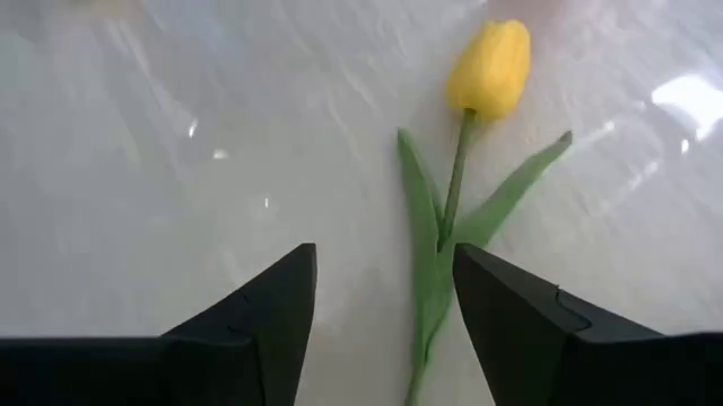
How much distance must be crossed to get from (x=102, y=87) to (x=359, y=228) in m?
0.181

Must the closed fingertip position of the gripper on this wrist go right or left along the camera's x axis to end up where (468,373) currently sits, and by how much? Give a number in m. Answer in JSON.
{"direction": "right", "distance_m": 0.034}

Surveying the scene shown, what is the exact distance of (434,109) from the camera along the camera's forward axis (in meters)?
0.194

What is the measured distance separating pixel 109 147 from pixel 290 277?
0.597 feet

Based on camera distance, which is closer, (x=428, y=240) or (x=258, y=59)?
(x=428, y=240)

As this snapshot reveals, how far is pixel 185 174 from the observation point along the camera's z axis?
0.193 m

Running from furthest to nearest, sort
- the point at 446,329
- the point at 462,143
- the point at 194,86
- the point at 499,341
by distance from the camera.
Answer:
the point at 194,86 → the point at 462,143 → the point at 446,329 → the point at 499,341

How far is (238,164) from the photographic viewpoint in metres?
0.192

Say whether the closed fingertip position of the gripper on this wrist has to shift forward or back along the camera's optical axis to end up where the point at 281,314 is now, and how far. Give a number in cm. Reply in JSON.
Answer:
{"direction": "back", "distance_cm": 4.1}

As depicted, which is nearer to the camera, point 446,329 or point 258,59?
point 446,329

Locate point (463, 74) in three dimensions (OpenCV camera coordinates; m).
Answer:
(0.048, -0.057, 0.169)

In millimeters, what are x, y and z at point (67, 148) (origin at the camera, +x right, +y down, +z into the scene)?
(-166, -29, 205)

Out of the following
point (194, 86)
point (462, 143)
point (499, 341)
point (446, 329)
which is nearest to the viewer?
point (499, 341)

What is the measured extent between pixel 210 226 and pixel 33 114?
0.141m

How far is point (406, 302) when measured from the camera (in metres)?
0.161

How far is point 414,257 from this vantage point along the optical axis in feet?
0.551

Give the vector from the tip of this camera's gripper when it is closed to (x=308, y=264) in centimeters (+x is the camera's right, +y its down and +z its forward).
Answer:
(-2.3, -0.2, -1.9)

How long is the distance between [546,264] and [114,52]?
274mm

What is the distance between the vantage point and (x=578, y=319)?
0.063 m

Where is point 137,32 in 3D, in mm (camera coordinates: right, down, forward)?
(-143, -107, 233)

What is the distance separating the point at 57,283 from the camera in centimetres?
17.8

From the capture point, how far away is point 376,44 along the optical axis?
0.212 meters

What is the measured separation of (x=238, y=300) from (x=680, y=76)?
0.789 feet

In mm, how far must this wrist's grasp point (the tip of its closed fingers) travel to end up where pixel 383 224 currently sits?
66

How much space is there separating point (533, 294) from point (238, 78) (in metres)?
0.196

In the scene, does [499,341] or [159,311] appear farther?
[159,311]

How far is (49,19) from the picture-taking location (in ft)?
0.799
